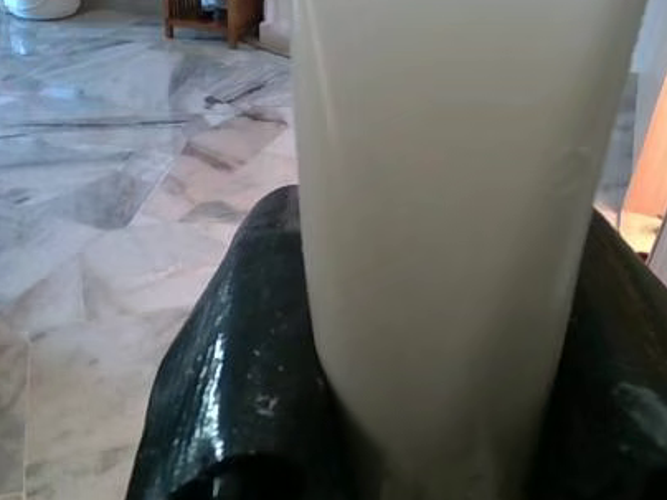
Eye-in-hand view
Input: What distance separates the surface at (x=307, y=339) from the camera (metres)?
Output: 0.062 metres, roughly.
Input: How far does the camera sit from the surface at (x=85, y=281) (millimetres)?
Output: It's roughly 1350 millimetres from the lens.
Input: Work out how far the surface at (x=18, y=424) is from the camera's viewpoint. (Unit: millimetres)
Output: Close to 1048 millimetres.
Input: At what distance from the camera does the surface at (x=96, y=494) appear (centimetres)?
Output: 96.2 centimetres or so.
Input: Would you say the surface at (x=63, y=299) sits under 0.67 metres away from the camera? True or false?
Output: False
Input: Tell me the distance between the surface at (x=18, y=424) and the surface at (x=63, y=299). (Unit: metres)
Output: approx 0.308 metres
